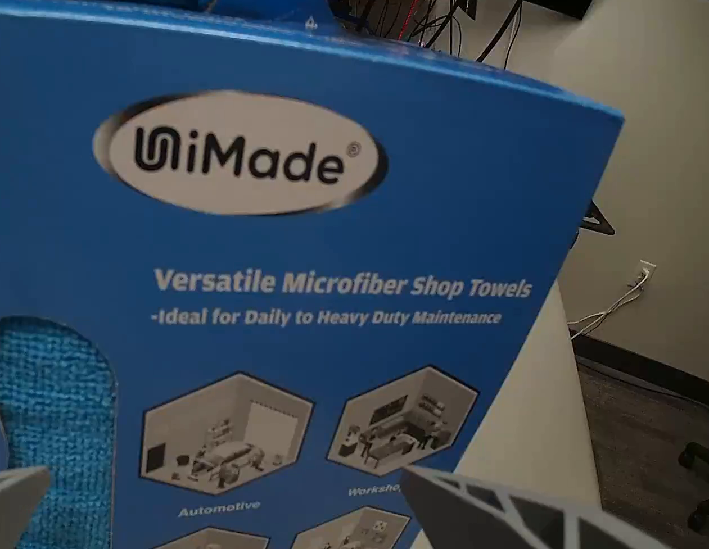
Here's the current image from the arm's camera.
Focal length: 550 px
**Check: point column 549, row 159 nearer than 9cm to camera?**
No

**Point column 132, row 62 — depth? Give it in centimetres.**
9.0cm

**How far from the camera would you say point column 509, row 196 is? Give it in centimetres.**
13.7cm

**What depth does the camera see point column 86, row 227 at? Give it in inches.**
3.9in

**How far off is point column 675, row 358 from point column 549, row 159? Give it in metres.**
2.920m

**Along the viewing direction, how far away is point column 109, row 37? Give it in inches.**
3.4in

